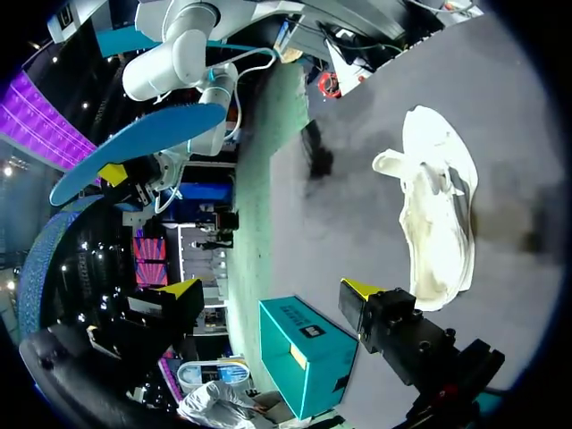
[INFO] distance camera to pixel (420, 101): 22.4 centimetres
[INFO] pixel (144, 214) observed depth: 518.6 centimetres
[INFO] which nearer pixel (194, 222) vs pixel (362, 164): pixel (362, 164)
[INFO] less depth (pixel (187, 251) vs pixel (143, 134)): pixel (143, 134)
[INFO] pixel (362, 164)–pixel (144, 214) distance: 673.7 centimetres
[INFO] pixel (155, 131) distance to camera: 15.4 centimetres
